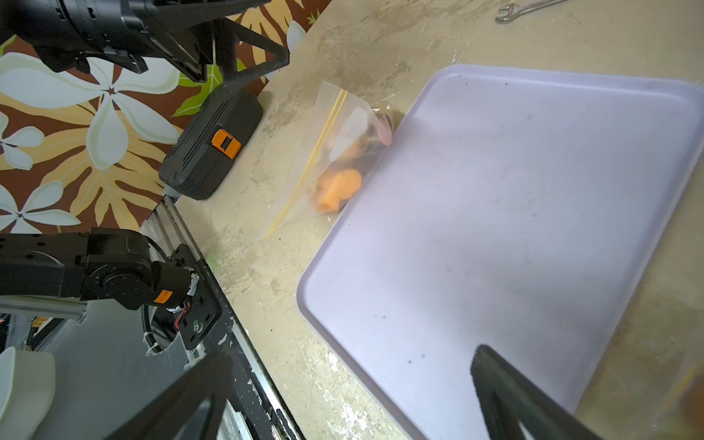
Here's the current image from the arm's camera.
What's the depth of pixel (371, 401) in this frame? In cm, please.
24.5 cm
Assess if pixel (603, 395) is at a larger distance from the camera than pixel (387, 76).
Nope
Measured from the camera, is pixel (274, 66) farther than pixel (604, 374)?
Yep
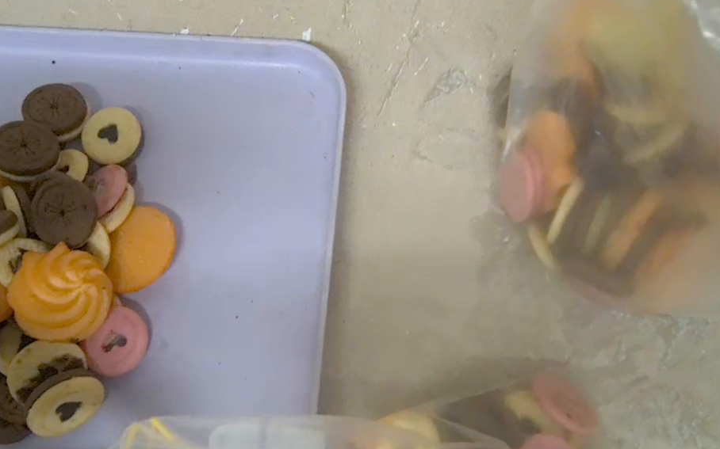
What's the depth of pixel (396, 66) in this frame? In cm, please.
30.6 cm
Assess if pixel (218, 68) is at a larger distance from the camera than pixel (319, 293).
Yep
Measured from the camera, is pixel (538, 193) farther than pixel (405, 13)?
Nope
